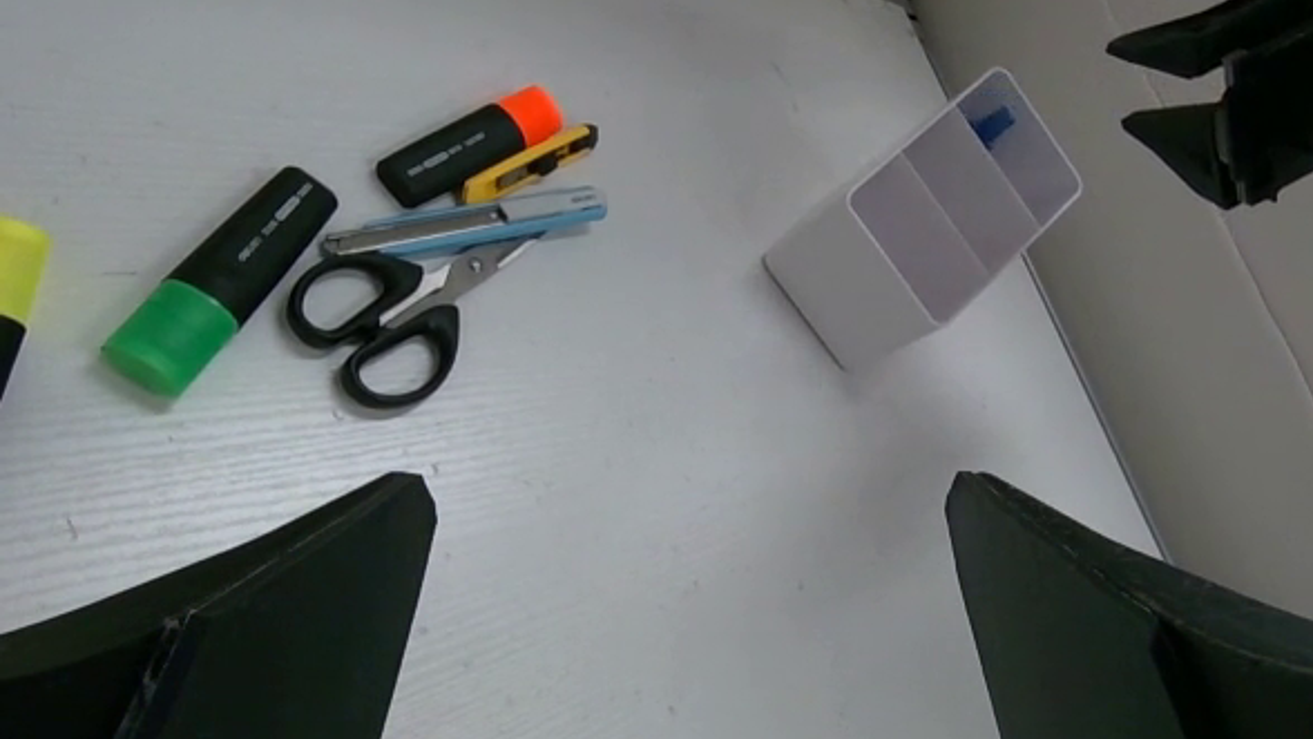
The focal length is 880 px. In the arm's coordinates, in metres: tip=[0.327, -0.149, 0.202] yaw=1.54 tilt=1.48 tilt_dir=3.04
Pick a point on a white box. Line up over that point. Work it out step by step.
White box: at (894, 284)
Spot straight below the gripper: (320, 699)
Offset right in the picture ≈ 0.235 m
Offset up in the picture ≈ 0.246 m
Picture right, in the arm's axes = (cos(yaw), sin(yaw)) = (cos(1.54), sin(1.54)) = (0.031, 1.000)
Picture up, in the arm's axes = (-sin(yaw), cos(yaw)) = (-1.000, 0.031)
Move = offset right * picture right + offset up * picture up = 0.235 * (0.031, 1.000) + 0.246 * (-1.000, 0.031) = (-0.239, 0.243) m
New position = tip + move = (0.327, -0.149) + (-0.239, 0.243) = (0.088, 0.094) m
Distance to move = sqrt((-0.239)^2 + 0.243^2) = 0.341 m
Already lined up (within 0.02 m)? 0.341 >= 0.02, so no
